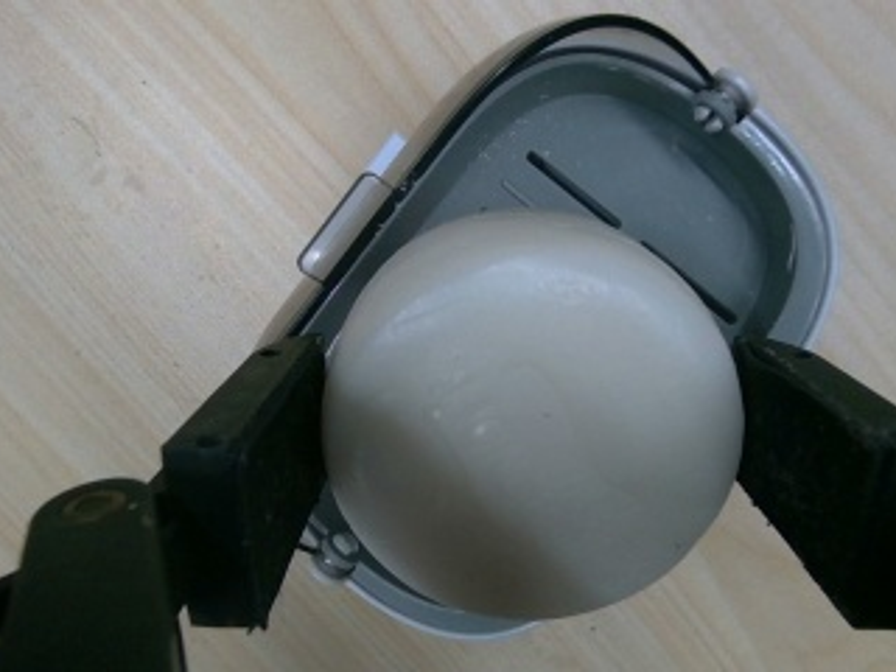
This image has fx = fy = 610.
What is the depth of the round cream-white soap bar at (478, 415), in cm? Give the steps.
Real span ≈ 5.5 cm
Edges: (326, 415), (740, 415)
Apparent span = 740 − 326 = 414 px
Distance = focal length × real span ÷ apparent span = 610 × 5.5 ÷ 414 = 8.1 cm
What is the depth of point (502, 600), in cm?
8.1
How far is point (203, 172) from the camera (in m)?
0.161
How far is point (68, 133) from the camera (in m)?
0.160
